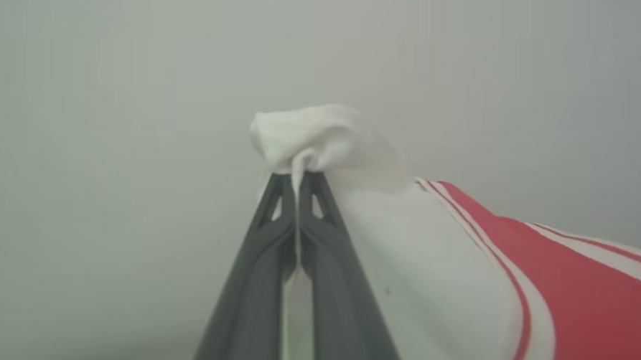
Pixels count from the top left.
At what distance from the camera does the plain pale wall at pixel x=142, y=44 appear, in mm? Approximately 387 mm.
